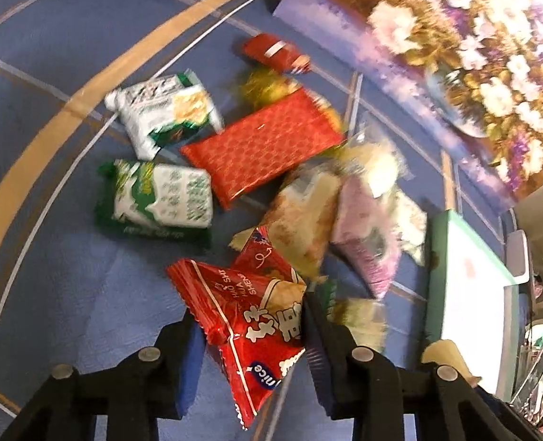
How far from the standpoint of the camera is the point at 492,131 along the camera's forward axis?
1.254ft

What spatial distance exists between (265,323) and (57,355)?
0.135m

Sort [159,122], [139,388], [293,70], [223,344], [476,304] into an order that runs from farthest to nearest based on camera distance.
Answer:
[476,304]
[293,70]
[159,122]
[223,344]
[139,388]

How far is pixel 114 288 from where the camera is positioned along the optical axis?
160 mm

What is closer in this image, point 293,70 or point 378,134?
point 378,134

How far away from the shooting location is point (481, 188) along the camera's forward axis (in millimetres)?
471

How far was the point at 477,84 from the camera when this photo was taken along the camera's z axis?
13.31 inches

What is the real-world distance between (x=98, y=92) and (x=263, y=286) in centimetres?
21.3

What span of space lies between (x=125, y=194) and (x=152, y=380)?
0.405ft

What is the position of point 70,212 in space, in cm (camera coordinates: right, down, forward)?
(-13.3, -0.6, 16.1)

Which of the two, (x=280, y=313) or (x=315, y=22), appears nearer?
(x=280, y=313)

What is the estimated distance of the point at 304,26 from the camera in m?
0.358

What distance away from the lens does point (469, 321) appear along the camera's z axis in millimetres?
321

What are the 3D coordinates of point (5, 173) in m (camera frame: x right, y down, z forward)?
(-0.189, -0.035, 0.141)

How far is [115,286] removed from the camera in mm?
161

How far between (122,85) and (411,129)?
1.310 feet

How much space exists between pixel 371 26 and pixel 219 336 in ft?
1.408

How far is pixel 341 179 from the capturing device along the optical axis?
0.754 ft

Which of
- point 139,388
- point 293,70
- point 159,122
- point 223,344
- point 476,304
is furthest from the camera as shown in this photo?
point 476,304

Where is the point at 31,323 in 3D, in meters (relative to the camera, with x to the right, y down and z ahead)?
(-0.146, 0.064, 0.125)

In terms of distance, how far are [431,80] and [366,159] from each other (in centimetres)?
25.2

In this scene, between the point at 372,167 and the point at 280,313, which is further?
the point at 372,167

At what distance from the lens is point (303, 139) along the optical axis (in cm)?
23.0
